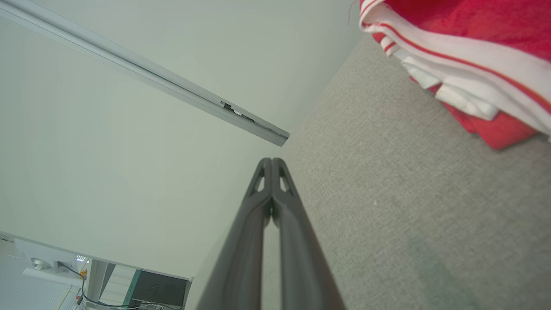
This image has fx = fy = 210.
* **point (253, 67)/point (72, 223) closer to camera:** Point (253, 67)
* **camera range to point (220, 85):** 649 mm
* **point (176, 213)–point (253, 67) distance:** 693 mm
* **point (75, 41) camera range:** 553 mm
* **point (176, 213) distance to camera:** 912 mm
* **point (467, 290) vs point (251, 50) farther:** Point (251, 50)
